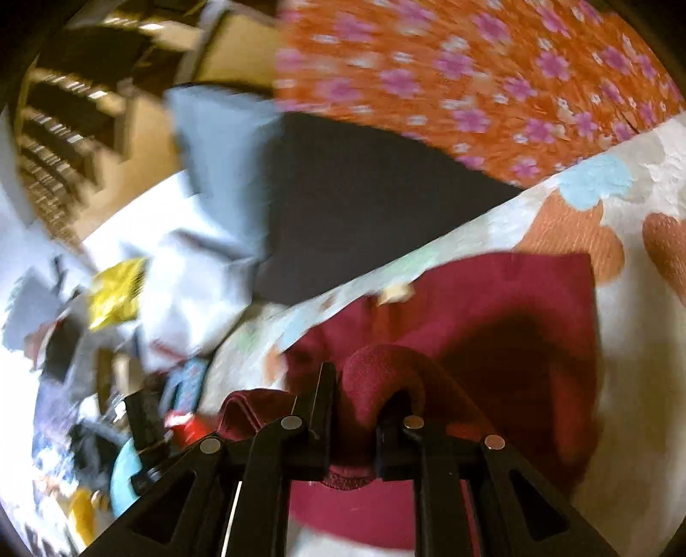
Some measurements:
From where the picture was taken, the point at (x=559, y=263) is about 15.4 centimeters away.
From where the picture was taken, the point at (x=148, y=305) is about 61.6 centimeters away.
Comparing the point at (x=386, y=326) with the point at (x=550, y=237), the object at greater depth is the point at (x=386, y=326).
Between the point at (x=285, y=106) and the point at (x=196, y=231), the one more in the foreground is the point at (x=285, y=106).
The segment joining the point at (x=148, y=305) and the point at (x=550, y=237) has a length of 87.5 centimeters.
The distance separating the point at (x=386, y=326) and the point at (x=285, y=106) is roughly 28.0 centimeters.
